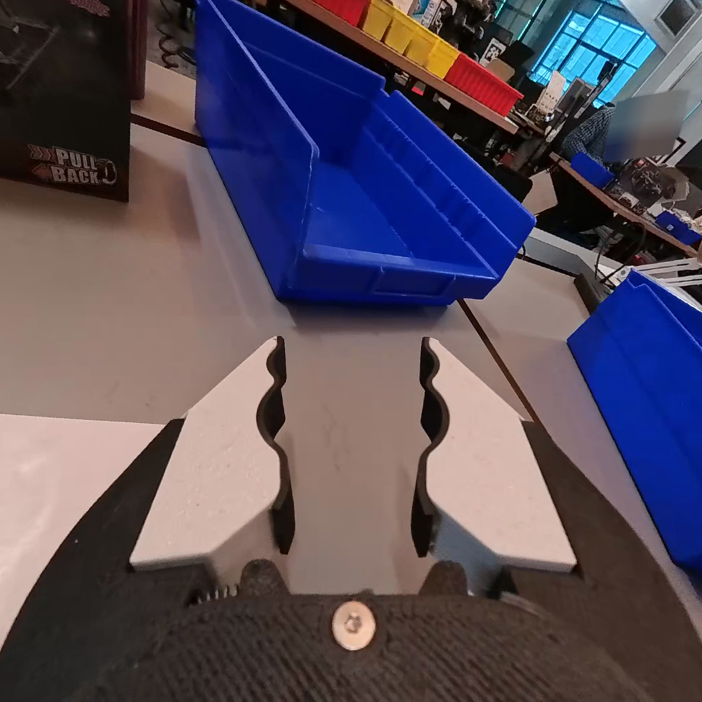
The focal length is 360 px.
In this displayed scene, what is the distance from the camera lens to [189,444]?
8.3 cm

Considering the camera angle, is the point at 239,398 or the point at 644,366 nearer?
the point at 239,398

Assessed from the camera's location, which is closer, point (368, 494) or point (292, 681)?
point (292, 681)

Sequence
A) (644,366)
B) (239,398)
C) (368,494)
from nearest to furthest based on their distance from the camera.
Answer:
(239,398)
(368,494)
(644,366)

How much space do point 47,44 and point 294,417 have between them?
8.64 inches

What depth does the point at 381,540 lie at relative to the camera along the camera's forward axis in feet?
0.559

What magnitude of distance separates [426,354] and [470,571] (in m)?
0.071

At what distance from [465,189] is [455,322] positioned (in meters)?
0.128

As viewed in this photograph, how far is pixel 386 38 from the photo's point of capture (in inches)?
57.30

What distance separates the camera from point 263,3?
1.264m

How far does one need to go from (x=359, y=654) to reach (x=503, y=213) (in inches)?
13.78

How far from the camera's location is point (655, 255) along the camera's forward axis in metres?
3.082

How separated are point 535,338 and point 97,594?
442 millimetres

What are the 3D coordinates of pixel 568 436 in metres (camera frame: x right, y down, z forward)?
(0.190, 0.076, 0.310)

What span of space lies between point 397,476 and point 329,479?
42mm

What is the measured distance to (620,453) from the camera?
332mm

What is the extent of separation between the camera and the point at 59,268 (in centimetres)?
19.6

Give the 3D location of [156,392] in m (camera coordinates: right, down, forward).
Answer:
(-0.092, 0.021, 0.172)

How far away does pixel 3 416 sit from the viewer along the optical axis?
0.455ft

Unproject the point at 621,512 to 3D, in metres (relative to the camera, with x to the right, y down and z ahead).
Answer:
(0.212, 0.126, 0.274)

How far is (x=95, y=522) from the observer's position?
2.57 inches

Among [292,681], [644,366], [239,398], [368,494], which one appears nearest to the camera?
[292,681]

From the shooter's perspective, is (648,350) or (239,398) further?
(648,350)
